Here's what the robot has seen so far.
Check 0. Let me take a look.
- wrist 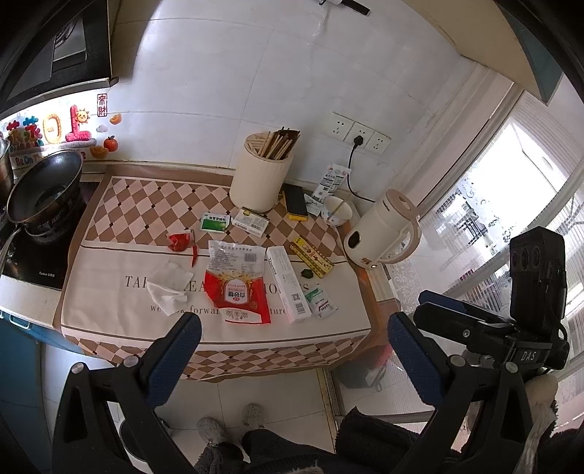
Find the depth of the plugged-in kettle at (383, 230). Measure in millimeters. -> 592 mm
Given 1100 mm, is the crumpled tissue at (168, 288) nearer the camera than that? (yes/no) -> yes
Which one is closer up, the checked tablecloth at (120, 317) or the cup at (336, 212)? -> the checked tablecloth
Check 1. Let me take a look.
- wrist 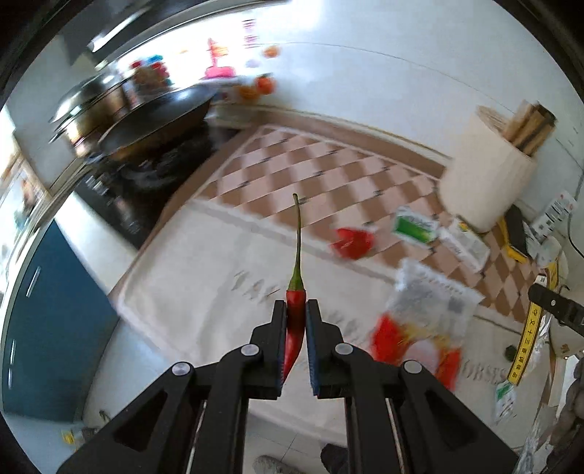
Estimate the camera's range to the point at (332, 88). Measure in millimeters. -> 390 mm
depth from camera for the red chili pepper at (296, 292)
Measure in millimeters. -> 123 mm
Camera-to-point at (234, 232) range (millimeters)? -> 342 mm
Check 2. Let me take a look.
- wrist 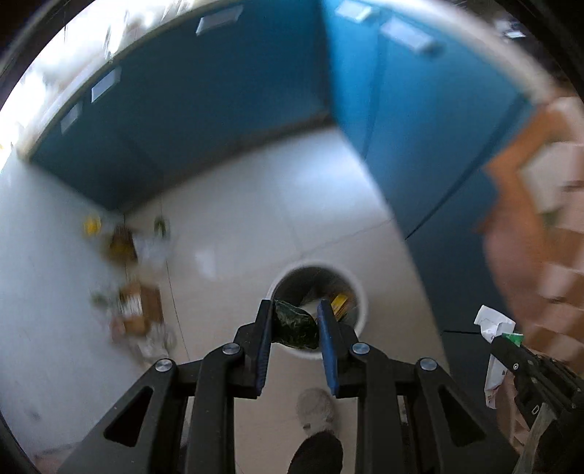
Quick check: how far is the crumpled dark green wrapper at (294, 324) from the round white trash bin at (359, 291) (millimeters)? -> 433 mm
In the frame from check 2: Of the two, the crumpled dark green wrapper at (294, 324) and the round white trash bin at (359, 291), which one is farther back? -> the round white trash bin
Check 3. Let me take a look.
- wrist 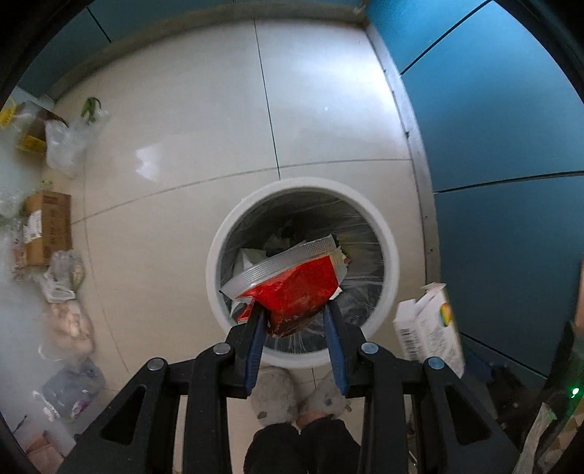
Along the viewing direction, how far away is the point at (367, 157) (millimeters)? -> 520 mm
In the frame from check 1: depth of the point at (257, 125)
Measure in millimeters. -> 503 mm
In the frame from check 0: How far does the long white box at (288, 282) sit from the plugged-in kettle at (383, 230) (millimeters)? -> 306 mm
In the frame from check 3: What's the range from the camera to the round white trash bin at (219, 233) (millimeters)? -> 247 mm
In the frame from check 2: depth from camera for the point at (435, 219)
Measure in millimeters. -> 466 mm
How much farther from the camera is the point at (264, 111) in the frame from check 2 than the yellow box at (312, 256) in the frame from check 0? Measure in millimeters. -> 106 mm
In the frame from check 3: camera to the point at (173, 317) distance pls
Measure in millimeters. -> 477 mm
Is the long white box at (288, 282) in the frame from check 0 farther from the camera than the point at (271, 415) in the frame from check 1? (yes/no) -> yes
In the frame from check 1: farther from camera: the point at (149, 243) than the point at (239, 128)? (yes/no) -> no
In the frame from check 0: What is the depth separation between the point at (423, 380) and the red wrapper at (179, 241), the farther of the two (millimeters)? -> 459 mm
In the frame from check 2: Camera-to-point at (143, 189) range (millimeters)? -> 897 mm
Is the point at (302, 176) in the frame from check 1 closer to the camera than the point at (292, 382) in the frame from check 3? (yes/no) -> yes
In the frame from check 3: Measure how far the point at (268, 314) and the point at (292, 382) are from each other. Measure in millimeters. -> 552 mm
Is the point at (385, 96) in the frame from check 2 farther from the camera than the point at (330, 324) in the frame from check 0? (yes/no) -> no
